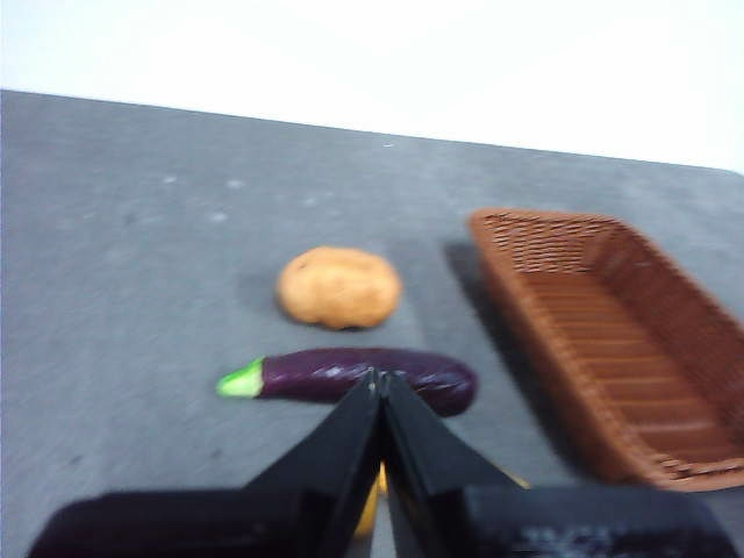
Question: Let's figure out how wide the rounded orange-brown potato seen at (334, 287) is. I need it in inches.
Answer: 2.4 inches

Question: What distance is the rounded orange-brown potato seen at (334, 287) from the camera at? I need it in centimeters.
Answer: 38.8 centimeters

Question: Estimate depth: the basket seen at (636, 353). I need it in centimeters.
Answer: 46.6 centimeters

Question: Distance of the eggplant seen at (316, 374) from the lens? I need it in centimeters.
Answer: 33.7 centimeters

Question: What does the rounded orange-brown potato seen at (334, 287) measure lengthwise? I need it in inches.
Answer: 3.7 inches

